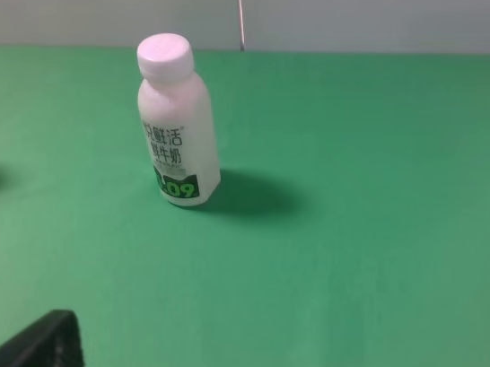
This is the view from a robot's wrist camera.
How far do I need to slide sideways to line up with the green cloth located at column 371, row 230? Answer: 8.9 cm to the right
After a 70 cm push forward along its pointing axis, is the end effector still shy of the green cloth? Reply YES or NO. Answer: NO
